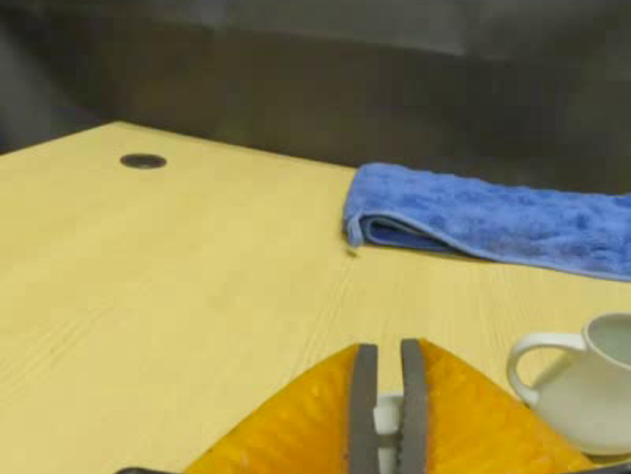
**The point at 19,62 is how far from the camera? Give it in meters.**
About 0.682 m.

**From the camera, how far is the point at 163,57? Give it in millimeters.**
Depth: 670 mm.

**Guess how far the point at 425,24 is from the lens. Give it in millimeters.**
It's roughly 575 mm from the lens.

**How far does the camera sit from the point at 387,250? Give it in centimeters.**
I'd estimate 46.5 cm.

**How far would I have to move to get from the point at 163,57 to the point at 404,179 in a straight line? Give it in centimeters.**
Approximately 41.0 cm.

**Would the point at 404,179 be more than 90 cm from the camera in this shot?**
no

